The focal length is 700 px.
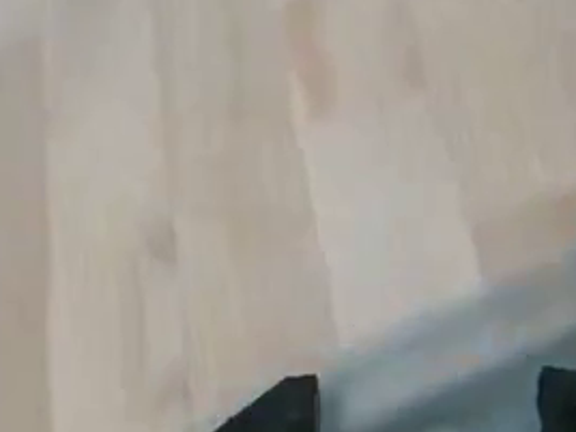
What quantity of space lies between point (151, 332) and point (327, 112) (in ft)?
0.273

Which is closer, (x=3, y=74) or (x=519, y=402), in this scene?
(x=519, y=402)

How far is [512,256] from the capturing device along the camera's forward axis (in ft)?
0.598

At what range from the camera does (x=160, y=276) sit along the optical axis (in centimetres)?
20.9

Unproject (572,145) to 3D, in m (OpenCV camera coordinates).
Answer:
(0.080, -0.020, 0.189)

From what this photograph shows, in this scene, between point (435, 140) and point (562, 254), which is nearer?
point (562, 254)

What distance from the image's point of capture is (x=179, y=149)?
0.734ft

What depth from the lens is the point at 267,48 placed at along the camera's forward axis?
22.9cm

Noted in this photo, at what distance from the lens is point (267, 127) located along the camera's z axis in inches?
8.58

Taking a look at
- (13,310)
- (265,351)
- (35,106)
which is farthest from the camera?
(35,106)

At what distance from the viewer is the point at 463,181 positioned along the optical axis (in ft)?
0.636

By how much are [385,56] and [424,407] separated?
0.107 m

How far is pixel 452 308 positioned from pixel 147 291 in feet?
0.291

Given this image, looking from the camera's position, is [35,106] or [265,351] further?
[35,106]

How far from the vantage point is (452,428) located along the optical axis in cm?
16.9

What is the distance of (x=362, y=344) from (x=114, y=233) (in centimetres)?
8.5

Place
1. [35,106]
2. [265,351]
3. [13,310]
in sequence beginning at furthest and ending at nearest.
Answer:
[35,106], [13,310], [265,351]

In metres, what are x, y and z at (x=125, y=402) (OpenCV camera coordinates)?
(-0.045, 0.052, 0.197)

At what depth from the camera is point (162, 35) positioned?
243mm

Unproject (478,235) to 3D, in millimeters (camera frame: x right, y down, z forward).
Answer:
(52, 5, 187)

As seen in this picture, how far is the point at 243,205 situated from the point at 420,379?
0.241ft

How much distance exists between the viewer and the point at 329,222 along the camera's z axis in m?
0.201
